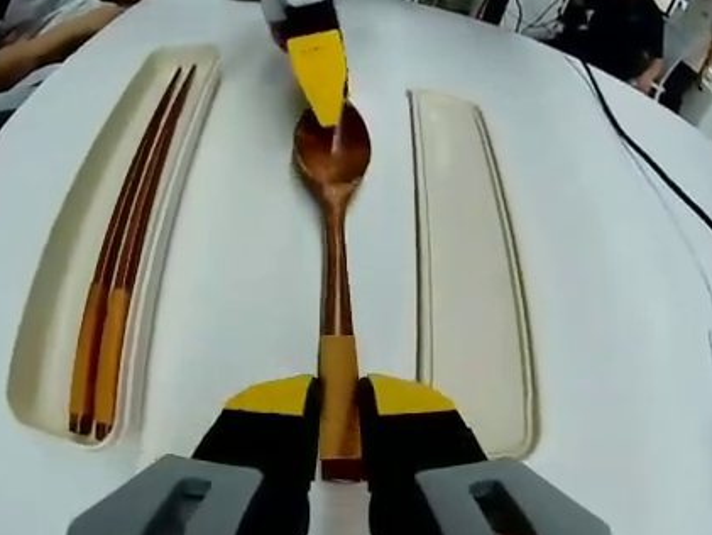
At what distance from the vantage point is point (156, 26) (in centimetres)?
24.3

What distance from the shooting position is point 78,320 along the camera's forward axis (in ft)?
0.377

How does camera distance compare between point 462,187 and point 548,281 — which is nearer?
point 548,281

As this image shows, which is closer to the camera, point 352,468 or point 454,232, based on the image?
point 352,468

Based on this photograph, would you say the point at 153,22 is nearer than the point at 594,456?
No

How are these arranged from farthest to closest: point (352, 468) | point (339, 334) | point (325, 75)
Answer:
point (325, 75), point (339, 334), point (352, 468)

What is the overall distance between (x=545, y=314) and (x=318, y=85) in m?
0.162

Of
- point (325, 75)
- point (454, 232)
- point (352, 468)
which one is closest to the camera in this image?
point (352, 468)

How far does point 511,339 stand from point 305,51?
0.165 m

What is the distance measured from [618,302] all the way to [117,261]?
26.9cm

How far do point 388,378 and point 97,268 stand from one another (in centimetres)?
12.6

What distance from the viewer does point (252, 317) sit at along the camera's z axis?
0.136 metres

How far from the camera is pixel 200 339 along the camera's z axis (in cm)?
12.7

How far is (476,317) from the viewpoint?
6.09 inches

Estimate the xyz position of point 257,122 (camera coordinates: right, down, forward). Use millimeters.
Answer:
(-58, -85, 192)

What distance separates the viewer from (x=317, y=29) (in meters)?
0.139

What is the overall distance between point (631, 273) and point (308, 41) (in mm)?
244

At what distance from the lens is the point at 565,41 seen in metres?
1.373

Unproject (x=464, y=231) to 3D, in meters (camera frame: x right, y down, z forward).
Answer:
(0.056, -0.018, 0.179)

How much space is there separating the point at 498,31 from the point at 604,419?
18.26 inches

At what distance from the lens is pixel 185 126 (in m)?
0.180

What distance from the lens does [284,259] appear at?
0.498 feet

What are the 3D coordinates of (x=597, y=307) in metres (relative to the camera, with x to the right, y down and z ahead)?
(0.138, 0.028, 0.171)
